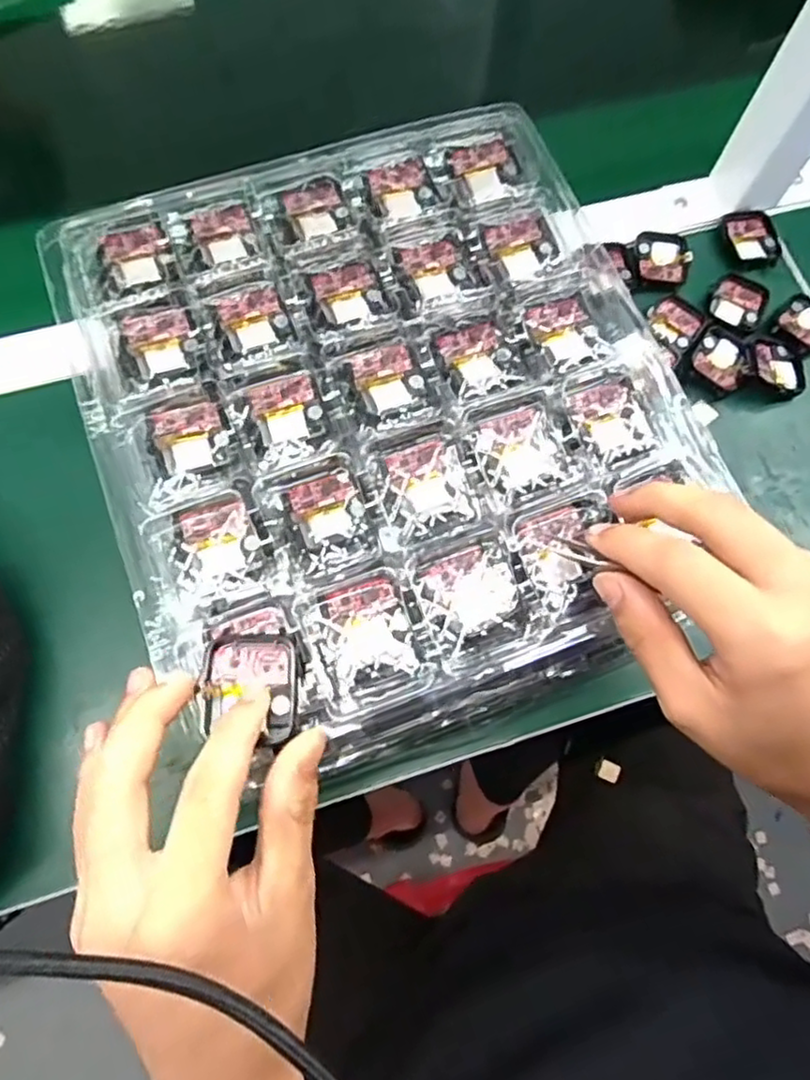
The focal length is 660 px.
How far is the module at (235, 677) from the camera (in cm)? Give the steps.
Edge pixels: (267, 634), (268, 746)
Actual span: about 4.5 cm
Span in pixels = sqrt((268 - 267)^2 + (746 - 634)^2) = 112 px
Distance from the camera = focal length * actual span / span in pixels = 660 * 4.5 / 112 = 26.5 cm
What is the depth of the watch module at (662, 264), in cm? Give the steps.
Edge pixels: (634, 259), (692, 259)
Actual span: about 4.2 cm
Span in pixels = 692 - 634 = 58 px
Distance from the camera = focal length * actual span / span in pixels = 660 * 4.2 / 58 = 47.8 cm
